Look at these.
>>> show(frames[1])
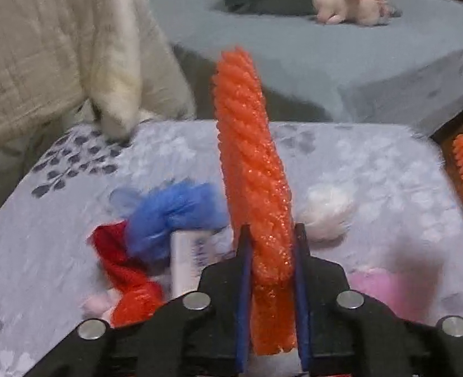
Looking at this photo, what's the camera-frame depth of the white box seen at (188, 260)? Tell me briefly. Approximately 10.0 inches.
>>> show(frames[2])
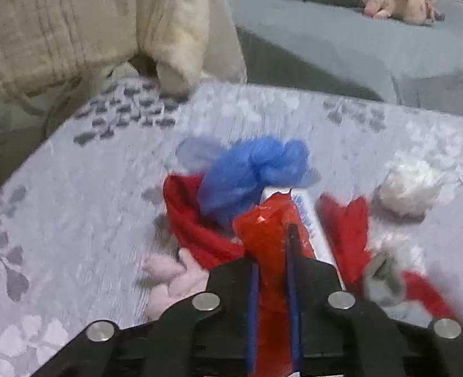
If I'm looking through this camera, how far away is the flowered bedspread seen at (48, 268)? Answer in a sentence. The flowered bedspread seen at (48, 268) sits about 9.8 inches away.
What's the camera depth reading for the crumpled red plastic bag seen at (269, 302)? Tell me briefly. Looks like 4.2 inches.
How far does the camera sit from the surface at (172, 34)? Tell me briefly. Close to 16.7 inches.
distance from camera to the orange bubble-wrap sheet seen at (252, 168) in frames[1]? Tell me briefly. Roughly 5.2 inches from the viewpoint.
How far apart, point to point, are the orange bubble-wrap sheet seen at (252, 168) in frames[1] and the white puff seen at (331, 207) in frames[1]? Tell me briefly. Best guess: 7.5 inches.
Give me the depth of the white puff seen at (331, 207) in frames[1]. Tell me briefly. Approximately 11.9 inches.
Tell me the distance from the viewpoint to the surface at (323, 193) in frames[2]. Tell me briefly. Maybe 11.6 inches.
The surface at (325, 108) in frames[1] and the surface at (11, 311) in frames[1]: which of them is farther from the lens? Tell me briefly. The surface at (325, 108) in frames[1].
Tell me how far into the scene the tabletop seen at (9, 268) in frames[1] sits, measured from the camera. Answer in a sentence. It's roughly 12.4 inches from the lens.
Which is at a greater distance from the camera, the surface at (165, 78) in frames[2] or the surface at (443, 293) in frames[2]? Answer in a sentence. The surface at (165, 78) in frames[2] is the more distant one.
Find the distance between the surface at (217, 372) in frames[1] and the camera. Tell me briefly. Approximately 2.9 inches.
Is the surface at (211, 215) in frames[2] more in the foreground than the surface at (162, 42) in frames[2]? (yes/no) yes
